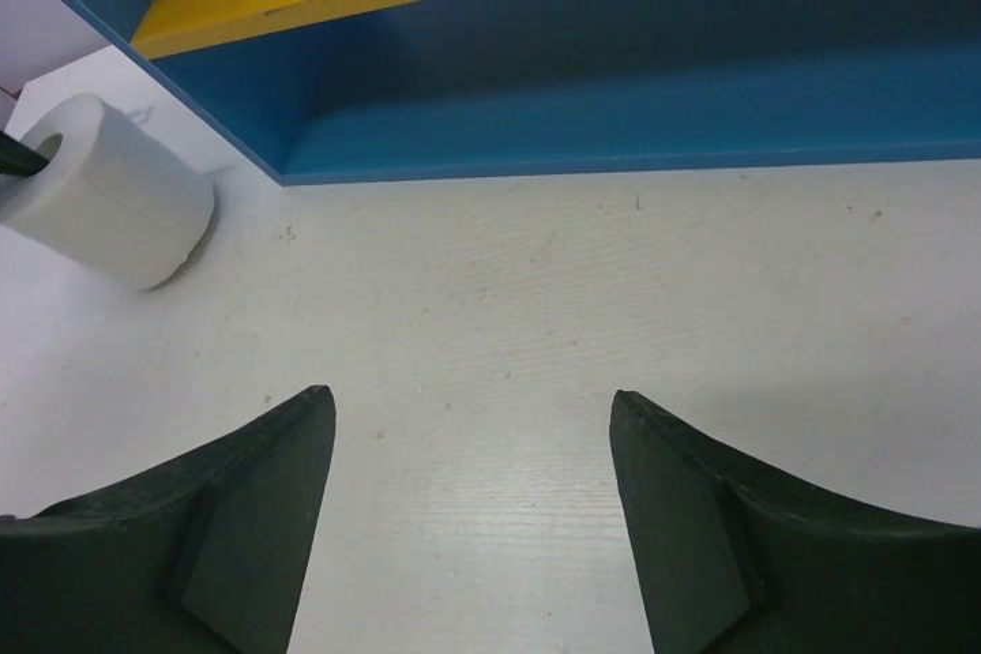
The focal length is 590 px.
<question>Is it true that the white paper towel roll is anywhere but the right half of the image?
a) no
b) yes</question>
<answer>b</answer>
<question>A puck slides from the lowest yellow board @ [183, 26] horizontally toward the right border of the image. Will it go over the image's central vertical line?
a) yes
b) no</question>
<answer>a</answer>
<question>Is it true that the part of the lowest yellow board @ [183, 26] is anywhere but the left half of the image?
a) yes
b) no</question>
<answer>b</answer>
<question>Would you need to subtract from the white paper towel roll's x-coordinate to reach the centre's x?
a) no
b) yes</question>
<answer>a</answer>
